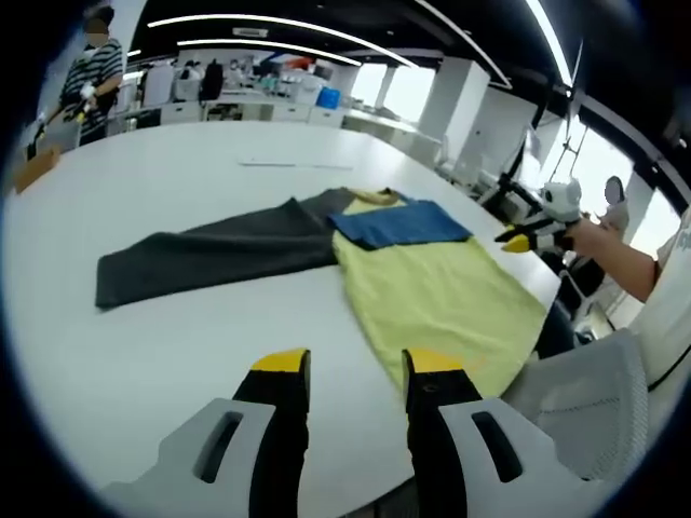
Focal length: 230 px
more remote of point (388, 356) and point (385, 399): Point (388, 356)
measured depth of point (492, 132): 3435 millimeters
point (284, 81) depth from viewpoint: 4260 millimeters
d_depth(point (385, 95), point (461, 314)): 4497 millimeters
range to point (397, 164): 784 millimeters
